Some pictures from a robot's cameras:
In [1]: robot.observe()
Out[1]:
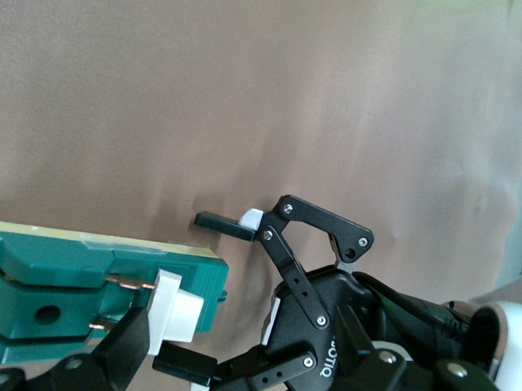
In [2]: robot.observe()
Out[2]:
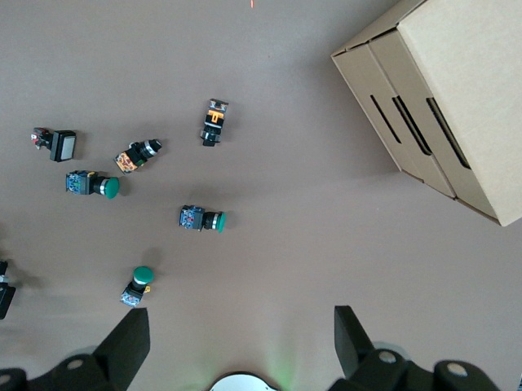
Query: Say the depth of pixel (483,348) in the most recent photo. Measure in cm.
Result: 72.0
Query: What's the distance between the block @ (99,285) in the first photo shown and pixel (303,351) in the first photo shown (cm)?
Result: 10.9
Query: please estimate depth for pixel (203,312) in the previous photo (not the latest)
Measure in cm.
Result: 18.2
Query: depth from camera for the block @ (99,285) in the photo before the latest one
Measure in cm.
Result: 13.5
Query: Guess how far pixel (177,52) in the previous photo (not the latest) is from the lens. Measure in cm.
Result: 17.9
